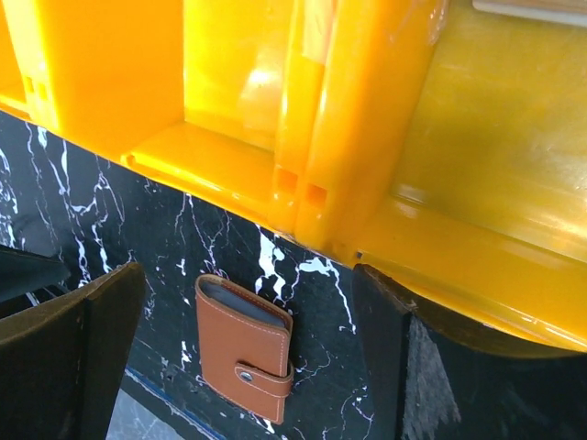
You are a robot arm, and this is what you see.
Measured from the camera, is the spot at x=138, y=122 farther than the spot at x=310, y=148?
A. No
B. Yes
B

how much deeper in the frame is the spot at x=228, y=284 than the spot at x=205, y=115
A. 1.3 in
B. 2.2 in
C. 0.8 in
B

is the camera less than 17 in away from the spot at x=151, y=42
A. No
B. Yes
B

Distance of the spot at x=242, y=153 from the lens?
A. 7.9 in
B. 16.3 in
A

